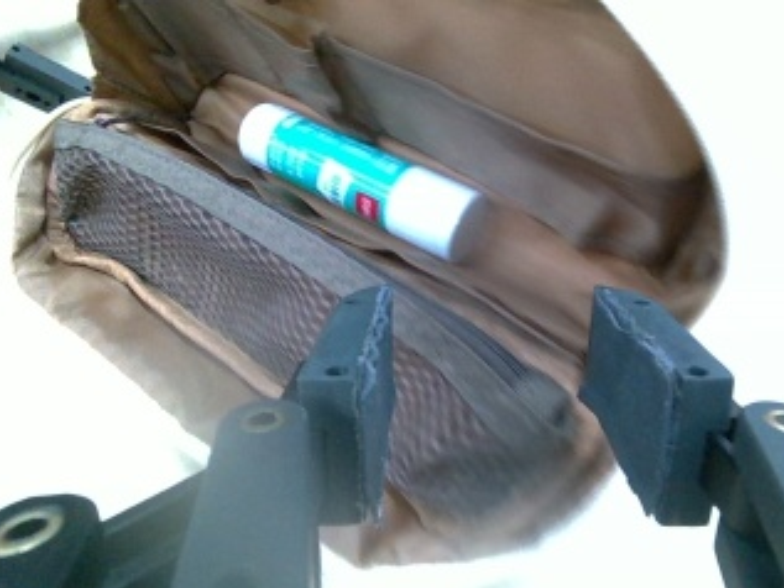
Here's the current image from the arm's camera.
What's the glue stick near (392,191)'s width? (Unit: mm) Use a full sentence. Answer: The width of the glue stick near (392,191) is 24 millimeters.
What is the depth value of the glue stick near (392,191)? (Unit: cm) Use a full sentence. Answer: The depth of the glue stick near (392,191) is 18.4 centimeters.
